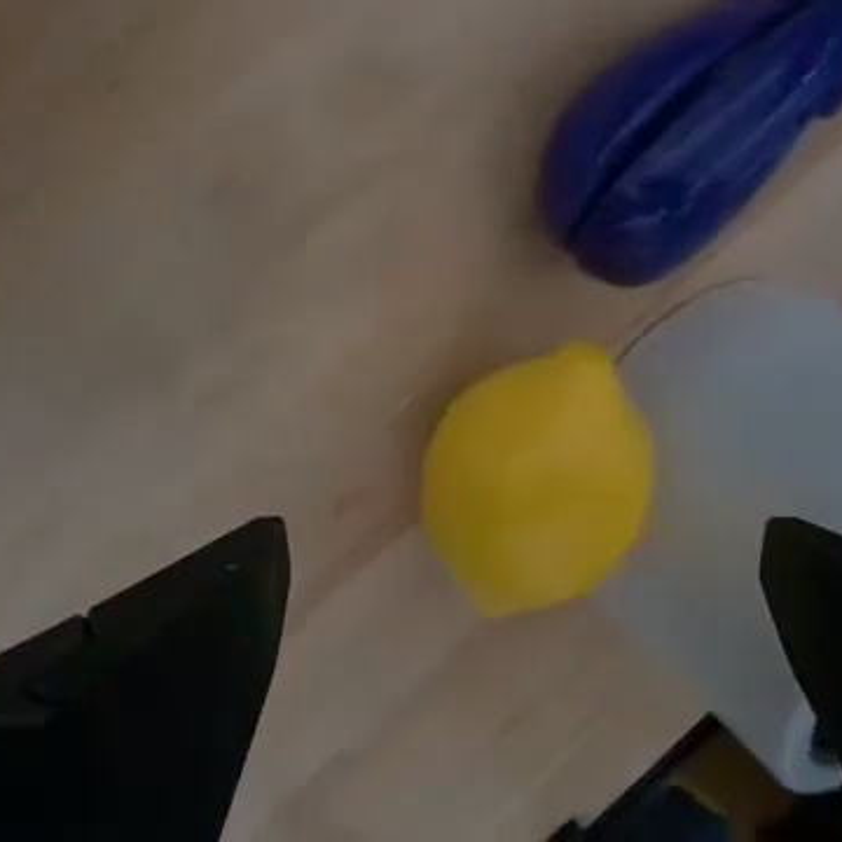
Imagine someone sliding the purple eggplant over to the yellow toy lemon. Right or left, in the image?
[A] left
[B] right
A
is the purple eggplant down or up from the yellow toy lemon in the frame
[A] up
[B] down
A
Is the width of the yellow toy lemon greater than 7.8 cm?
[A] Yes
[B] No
B
